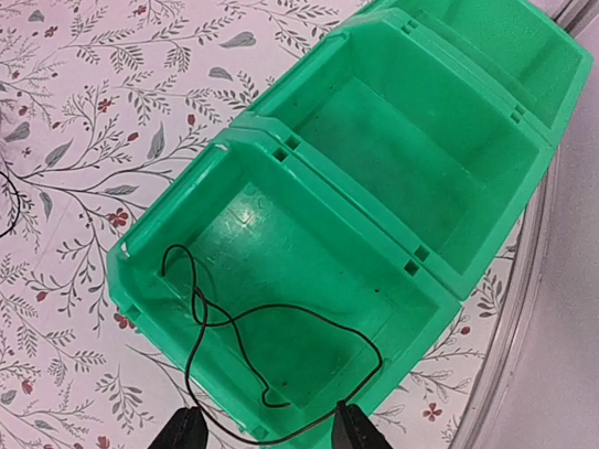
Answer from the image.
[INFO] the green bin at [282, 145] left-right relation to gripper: right
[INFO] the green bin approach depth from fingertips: 13.2 centimetres
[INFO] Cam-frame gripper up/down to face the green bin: up
